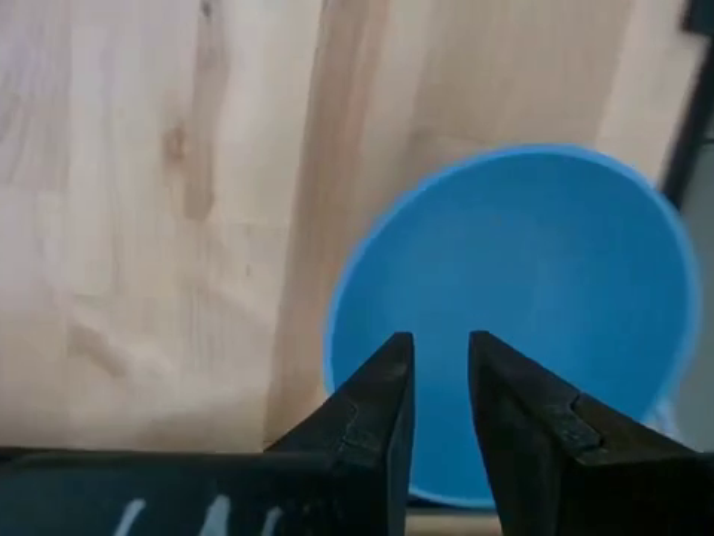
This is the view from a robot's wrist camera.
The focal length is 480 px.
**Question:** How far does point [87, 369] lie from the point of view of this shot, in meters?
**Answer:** 0.232 meters

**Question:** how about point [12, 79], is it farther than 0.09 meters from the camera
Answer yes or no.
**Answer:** yes

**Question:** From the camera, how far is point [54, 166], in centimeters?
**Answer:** 20.7 centimeters

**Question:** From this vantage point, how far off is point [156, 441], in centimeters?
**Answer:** 24.5 centimeters

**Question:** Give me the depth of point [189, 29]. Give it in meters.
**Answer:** 0.201 meters

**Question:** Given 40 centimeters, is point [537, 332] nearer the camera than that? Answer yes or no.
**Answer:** yes

